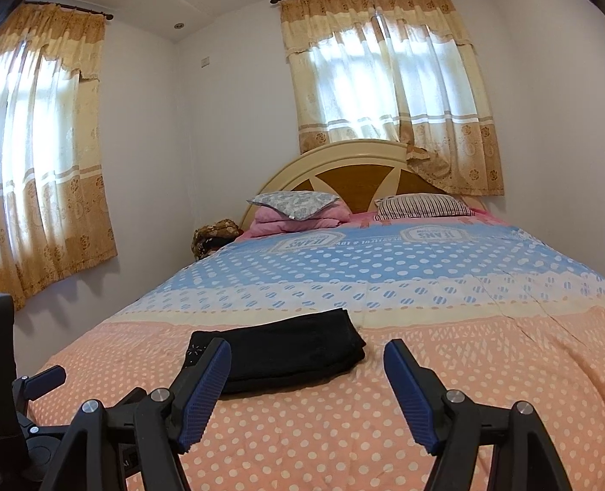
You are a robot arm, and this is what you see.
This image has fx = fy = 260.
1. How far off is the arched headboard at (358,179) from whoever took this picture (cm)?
about 182.0 centimetres
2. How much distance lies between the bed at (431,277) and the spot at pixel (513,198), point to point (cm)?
about 163.6 centimetres
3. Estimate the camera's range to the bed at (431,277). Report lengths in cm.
about 62.4 centimetres
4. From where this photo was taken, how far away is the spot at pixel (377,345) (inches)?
about 15.7 inches
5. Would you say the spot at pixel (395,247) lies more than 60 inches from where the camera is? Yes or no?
no
